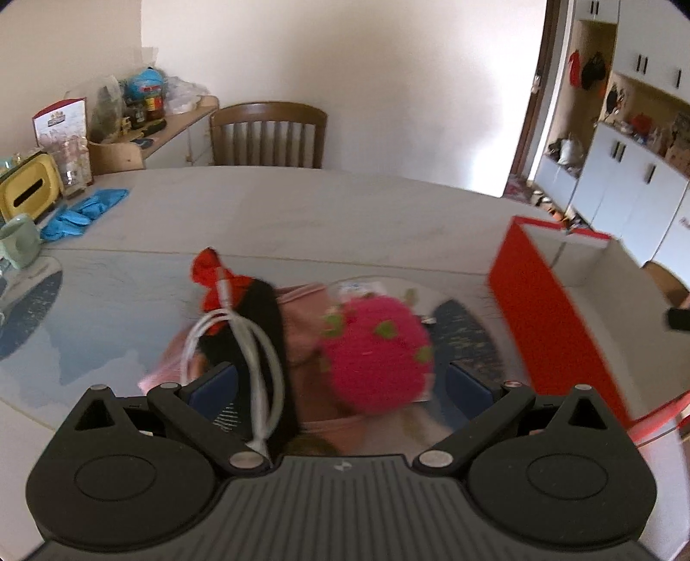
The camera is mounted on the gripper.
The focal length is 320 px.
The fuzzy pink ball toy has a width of 3.3 in.
